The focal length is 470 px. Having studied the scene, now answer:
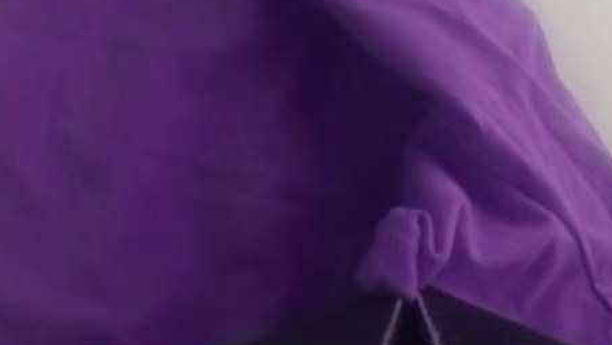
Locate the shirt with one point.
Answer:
[398, 250]

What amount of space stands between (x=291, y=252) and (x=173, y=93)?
7.4 cm

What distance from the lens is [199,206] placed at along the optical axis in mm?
161

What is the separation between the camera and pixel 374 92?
15.6 centimetres

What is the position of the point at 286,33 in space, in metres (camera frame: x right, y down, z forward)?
(-0.009, -0.052, 0.172)

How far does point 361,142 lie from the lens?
15.6cm

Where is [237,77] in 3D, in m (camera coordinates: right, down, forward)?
(-0.026, -0.035, 0.171)

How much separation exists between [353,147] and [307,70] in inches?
1.35

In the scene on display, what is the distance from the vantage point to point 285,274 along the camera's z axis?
6.04 inches

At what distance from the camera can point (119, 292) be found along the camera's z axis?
0.511 ft

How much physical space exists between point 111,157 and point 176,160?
28mm

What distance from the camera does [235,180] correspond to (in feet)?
0.53

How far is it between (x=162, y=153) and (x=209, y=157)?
0.73 inches

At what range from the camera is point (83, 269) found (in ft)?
0.52

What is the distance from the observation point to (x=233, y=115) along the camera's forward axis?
0.550 ft
